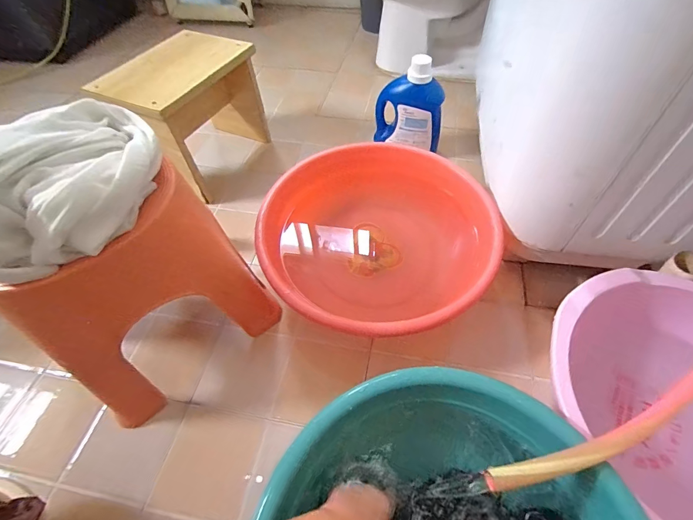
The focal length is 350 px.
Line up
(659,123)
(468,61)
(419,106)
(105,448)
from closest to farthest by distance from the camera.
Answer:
(659,123)
(105,448)
(419,106)
(468,61)

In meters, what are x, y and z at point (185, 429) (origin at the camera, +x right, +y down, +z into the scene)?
(-0.268, 0.282, 0.604)

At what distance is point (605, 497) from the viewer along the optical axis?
38.5cm

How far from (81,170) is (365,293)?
0.493m

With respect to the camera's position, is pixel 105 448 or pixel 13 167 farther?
pixel 105 448

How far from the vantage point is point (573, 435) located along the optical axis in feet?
1.369

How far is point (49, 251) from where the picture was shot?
0.383m

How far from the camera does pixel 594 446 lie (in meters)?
0.386

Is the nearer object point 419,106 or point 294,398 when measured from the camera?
point 294,398

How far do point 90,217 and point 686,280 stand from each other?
32.68 inches

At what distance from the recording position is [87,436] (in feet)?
2.031

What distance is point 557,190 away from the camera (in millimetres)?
549

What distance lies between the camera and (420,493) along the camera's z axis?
43.0 cm

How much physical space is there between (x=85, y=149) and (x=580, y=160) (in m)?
0.664

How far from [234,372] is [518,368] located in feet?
1.775

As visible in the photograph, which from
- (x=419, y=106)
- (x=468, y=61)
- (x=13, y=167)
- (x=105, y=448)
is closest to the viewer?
(x=13, y=167)

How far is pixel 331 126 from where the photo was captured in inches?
45.52

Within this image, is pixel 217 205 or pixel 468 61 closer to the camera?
pixel 217 205

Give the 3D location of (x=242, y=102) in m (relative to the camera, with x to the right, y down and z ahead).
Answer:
(-0.281, -0.429, 0.940)

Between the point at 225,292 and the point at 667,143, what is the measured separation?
2.337ft

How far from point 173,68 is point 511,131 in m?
0.754

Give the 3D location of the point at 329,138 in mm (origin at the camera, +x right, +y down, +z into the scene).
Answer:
(-52, -397, 1116)

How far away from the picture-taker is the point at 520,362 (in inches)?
26.10
